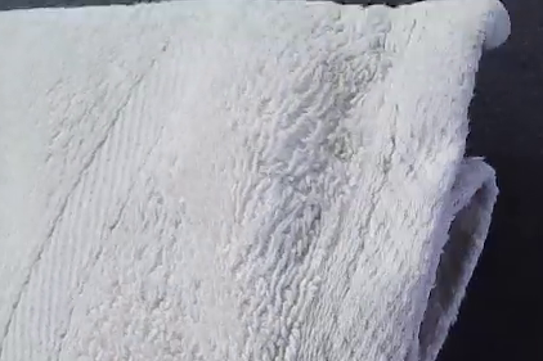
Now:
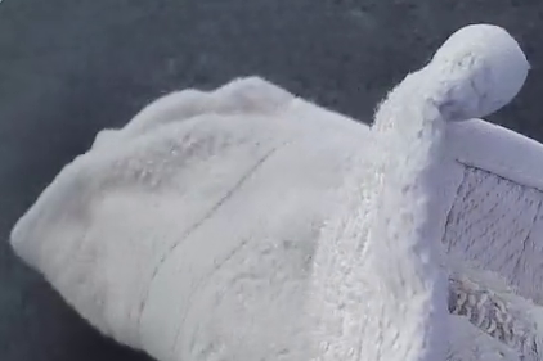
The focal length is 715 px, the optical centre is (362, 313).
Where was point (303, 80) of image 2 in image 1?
out of view
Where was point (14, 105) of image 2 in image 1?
out of view
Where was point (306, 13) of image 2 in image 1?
out of view
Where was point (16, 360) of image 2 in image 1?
out of view
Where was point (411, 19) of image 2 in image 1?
out of view
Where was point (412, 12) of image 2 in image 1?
out of view
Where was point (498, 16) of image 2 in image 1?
out of view
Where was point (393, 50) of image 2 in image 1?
out of view
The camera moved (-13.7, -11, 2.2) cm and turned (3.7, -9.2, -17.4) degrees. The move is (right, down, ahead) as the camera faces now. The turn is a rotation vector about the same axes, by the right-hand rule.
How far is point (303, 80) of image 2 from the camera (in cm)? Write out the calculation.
In image 1: out of view, so can't triangulate
Estimated depth ≈ 27.4 cm
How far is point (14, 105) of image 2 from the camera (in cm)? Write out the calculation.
In image 1: out of view, so can't triangulate
Estimated depth ≈ 33.4 cm
